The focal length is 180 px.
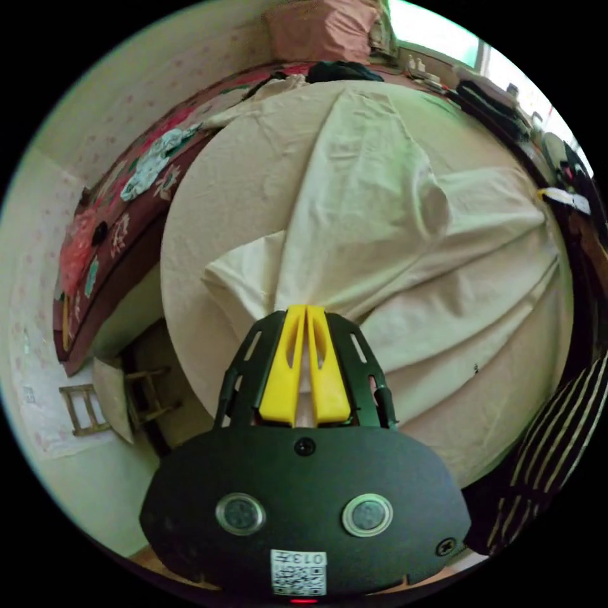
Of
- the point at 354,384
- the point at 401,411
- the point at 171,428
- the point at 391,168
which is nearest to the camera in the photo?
the point at 354,384

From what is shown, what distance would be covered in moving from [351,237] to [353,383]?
0.158m

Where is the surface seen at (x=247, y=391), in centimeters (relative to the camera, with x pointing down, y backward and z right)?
(3.4, -6.6, -2.4)

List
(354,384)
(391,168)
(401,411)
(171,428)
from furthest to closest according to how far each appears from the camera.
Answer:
(171,428)
(391,168)
(401,411)
(354,384)

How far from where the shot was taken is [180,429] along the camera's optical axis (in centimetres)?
95.9

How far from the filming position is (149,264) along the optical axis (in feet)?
1.475

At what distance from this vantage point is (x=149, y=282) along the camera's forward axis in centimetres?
53.2

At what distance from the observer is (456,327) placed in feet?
0.480

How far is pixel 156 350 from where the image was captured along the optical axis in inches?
40.30

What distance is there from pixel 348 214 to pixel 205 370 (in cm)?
25.4

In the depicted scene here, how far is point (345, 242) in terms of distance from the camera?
0.180m

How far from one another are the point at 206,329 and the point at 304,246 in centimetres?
15.1

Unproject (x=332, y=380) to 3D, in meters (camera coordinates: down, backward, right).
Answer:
(0.031, -0.072, 0.011)

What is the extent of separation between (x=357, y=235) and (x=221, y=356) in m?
0.206

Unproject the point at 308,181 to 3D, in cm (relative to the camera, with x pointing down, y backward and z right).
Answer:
(-16.9, -20.2, 0.2)

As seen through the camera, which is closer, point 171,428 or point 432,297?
point 432,297

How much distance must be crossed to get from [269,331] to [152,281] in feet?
2.453

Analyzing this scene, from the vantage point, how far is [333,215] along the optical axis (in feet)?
0.622

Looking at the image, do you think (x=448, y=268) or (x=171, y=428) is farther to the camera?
(x=171, y=428)

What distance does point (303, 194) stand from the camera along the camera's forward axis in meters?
0.199

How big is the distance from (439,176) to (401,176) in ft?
0.238

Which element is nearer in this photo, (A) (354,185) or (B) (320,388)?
(B) (320,388)

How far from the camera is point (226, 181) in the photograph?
0.226 meters
